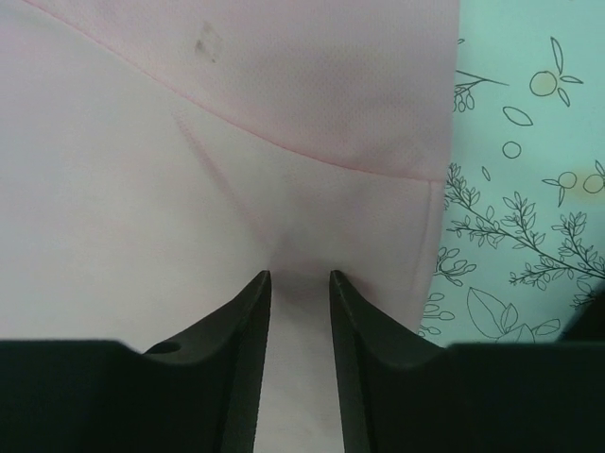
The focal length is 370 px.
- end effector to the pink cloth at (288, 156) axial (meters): 0.029
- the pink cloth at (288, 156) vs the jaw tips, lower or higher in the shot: higher
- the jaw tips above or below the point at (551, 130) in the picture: below
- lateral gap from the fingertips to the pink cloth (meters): 0.004 left
